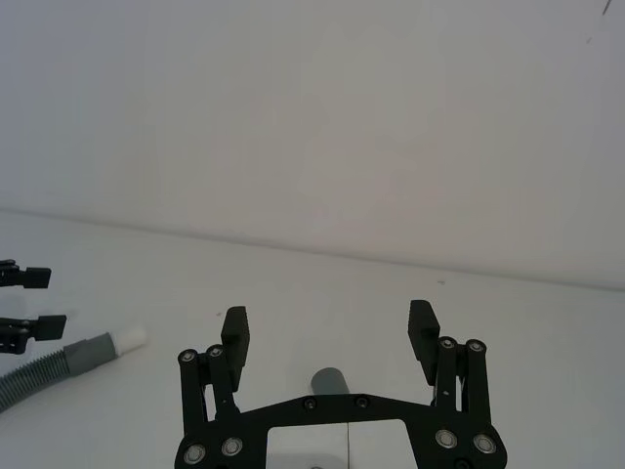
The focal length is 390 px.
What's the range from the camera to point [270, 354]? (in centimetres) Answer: 35.0 cm
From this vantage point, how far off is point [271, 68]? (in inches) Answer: 18.0 in
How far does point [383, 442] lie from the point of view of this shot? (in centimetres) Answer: 27.0 cm
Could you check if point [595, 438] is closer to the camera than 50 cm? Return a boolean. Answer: True
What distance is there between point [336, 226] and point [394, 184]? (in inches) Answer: 4.0 in
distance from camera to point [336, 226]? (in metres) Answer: 0.545 m
